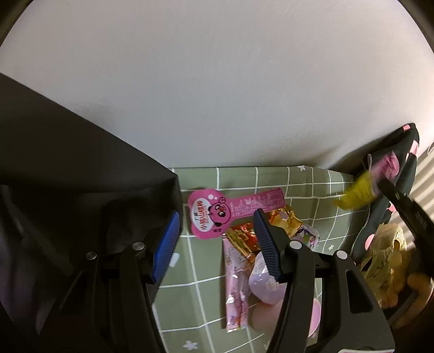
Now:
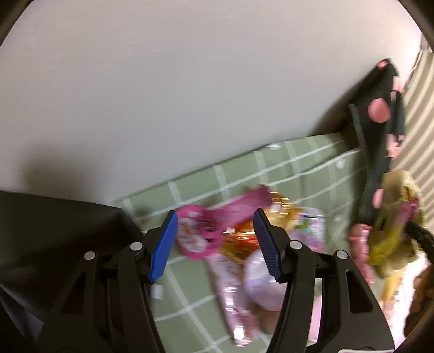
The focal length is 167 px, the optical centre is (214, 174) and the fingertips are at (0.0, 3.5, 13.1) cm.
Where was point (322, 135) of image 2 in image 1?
[339, 173]
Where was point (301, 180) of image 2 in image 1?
[312, 203]
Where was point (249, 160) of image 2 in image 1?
[280, 172]
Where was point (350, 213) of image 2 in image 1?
[345, 245]
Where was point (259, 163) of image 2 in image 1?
[287, 177]
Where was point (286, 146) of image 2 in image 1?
[310, 171]
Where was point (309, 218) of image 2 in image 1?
[309, 235]
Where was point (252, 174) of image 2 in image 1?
[280, 184]
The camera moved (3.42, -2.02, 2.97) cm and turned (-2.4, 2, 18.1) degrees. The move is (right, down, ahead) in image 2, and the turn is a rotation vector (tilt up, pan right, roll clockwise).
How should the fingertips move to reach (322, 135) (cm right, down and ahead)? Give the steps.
Same point in image 1: (339, 173)
Lens distortion: too large to triangulate
Estimated depth ≈ 21.5 cm
Right of the camera ≈ 16.8 cm
Down from the camera ≈ -5.9 cm
Offset = (right, down, depth) - fingertips = (16.8, -5.9, 21.5) - (0.0, 3.5, 13.1) = (16.8, -9.4, 8.4) cm
Would the fingertips close on that exact spot? no
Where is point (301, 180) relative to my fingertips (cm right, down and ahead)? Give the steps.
Same point in image 1: (312, 203)
Lens distortion: too large to triangulate
Estimated depth ≈ 18.2 cm
Right of the camera ≈ 10.4 cm
Down from the camera ≈ 0.8 cm
Offset = (right, down, depth) - fingertips = (10.4, 0.8, 18.2) - (0.0, 3.5, 13.1) = (10.4, -2.7, 5.1) cm
Would the fingertips close on that exact spot? no
